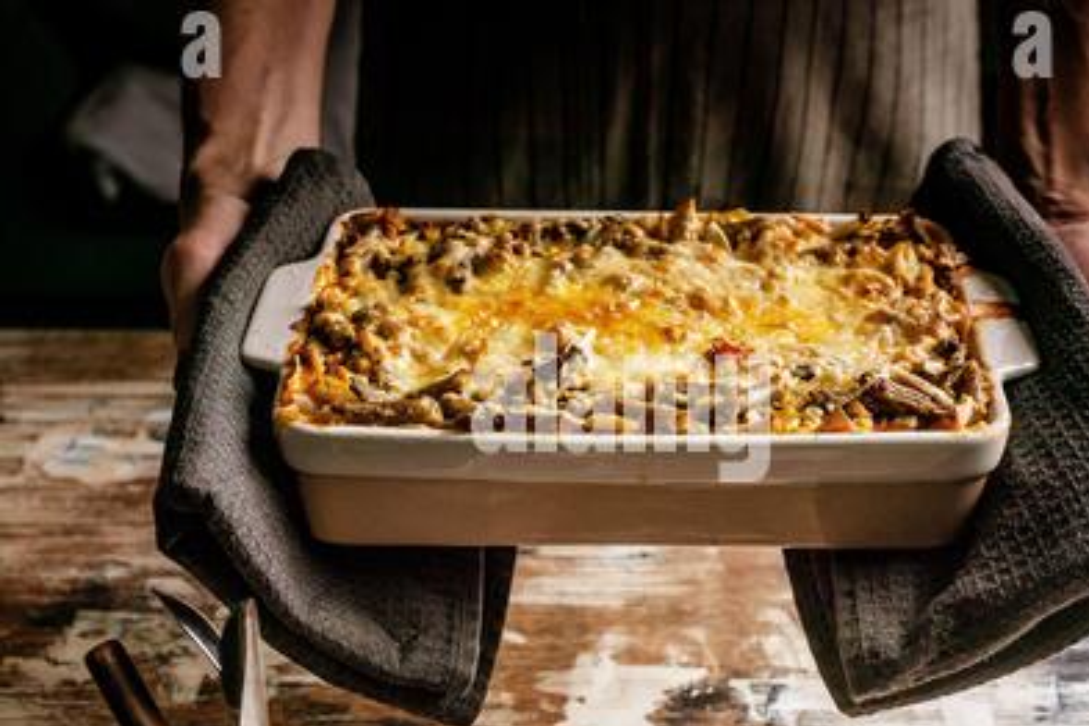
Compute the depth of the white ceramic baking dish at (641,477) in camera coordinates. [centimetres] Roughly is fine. roughly 103 centimetres
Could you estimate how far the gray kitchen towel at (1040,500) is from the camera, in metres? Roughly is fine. roughly 1.04 metres
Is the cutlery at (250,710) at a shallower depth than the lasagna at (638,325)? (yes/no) yes
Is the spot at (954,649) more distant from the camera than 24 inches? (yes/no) yes
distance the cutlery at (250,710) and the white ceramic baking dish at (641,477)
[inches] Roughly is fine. roughly 8 inches
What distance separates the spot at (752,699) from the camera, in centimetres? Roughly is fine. roughly 116 centimetres
